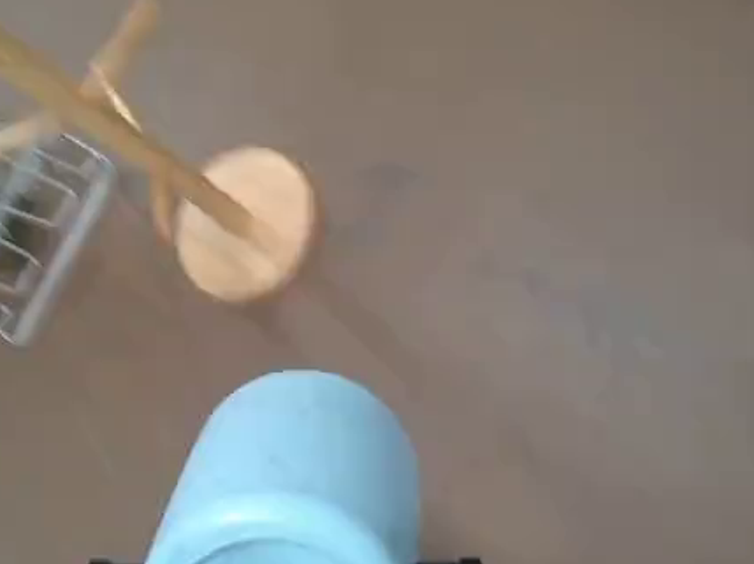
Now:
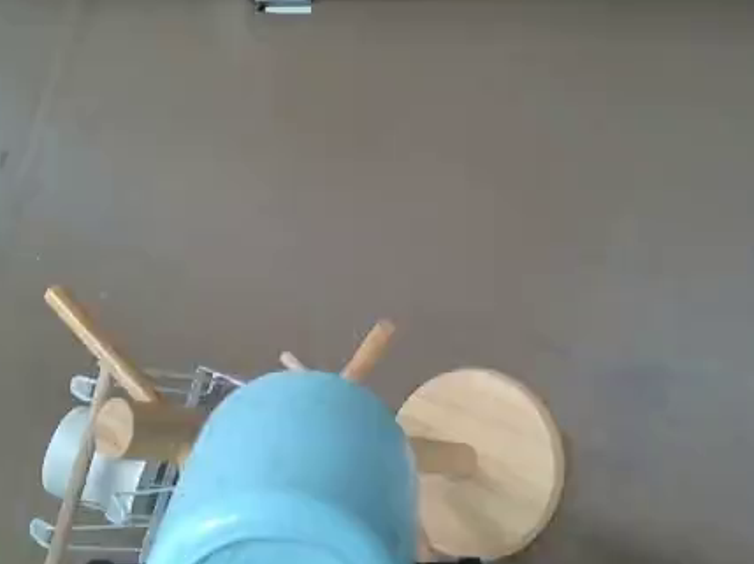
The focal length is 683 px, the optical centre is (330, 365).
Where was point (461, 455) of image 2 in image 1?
[238, 214]
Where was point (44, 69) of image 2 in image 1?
out of view
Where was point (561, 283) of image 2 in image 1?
[349, 93]
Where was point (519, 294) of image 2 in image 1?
[317, 97]
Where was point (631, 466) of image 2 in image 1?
[363, 239]
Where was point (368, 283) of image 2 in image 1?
[203, 74]
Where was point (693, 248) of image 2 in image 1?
[447, 78]
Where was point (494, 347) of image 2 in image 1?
[288, 138]
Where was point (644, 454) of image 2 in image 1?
[374, 230]
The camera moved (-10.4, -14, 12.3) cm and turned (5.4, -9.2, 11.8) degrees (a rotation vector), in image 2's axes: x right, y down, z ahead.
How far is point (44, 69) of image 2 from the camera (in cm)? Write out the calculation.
Same point in image 1: out of view, so can't triangulate
Estimated depth ≈ 102.9 cm
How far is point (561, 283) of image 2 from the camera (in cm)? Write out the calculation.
Same point in image 1: (349, 93)
Lens distortion: small
Without the rotation = (349, 93) rotated by (-5.4, 9.2, -11.8) degrees = (408, 153)
Parallax in x = 408 - 561 = -153 px
Pixels from centre = 408 - 330 = 78 px
Depth = (focal length × move right - pixels from centre × move ahead) / parallax = (683 × (-10.4) - 78 × 12.3) / (-153) = (-7103.2 - 959.4) / (-153) = -8062.6 / (-153) = 52.7 cm
